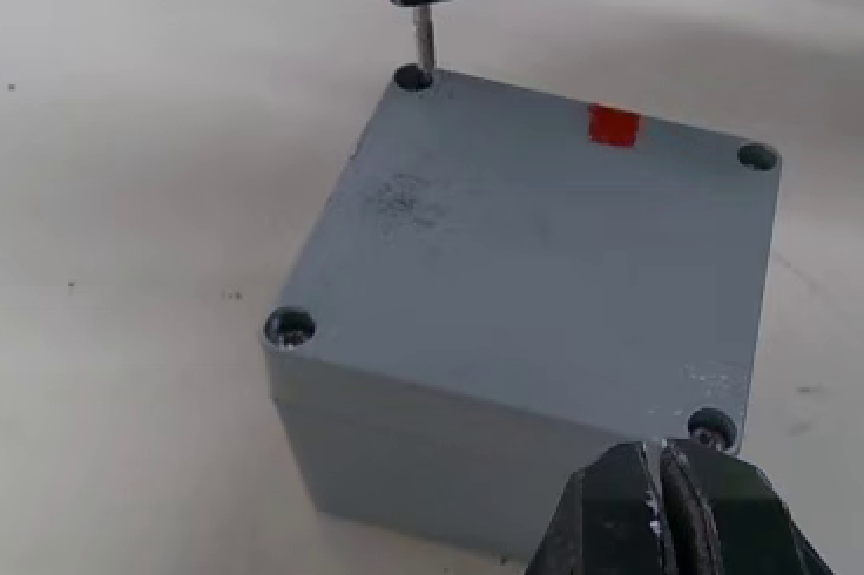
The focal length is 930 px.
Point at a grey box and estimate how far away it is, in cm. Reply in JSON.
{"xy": [416, 465], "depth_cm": 15.3}
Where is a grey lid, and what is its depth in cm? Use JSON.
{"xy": [522, 259], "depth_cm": 14.8}
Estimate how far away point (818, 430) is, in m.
0.202
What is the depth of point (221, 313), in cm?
20.1
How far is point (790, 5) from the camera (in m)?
0.290
